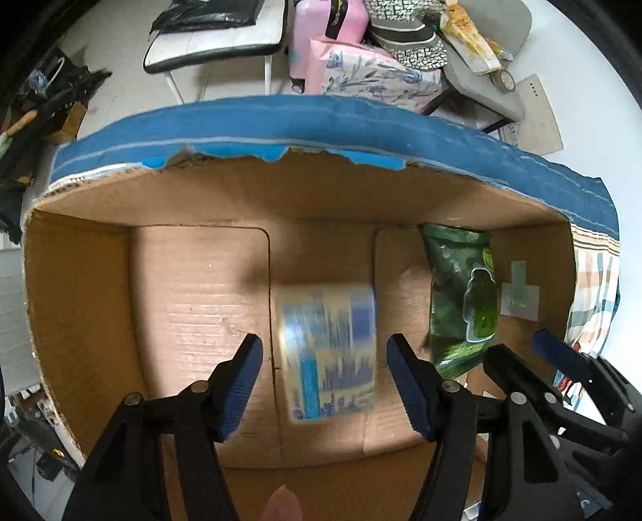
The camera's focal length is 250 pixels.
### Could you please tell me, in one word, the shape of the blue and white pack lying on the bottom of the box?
Rectangular

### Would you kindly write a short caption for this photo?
Robot grippers over two packs in a box

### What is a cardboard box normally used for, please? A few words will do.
Storing or shipping things

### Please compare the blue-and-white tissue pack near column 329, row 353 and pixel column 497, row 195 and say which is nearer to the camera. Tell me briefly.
pixel column 497, row 195

